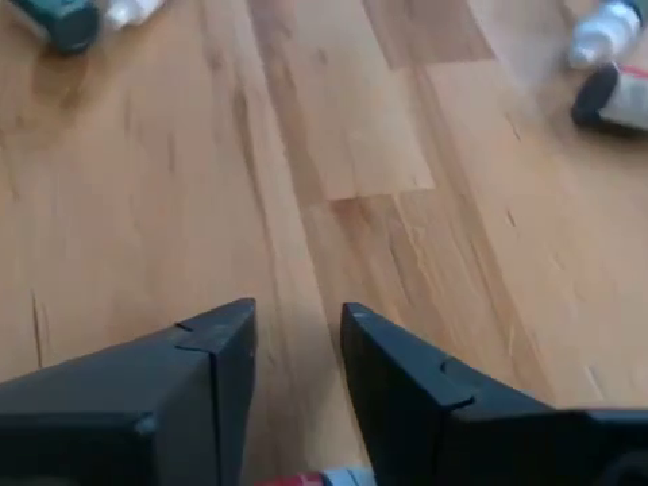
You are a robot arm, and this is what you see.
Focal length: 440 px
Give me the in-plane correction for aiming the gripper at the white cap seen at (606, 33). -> 0.102 m right; 0.070 m up
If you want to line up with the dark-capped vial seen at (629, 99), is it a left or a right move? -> Right
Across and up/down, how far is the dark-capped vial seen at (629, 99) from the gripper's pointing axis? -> 0.103 m right; 0.050 m up
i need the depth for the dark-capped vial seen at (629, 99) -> 0.135 m
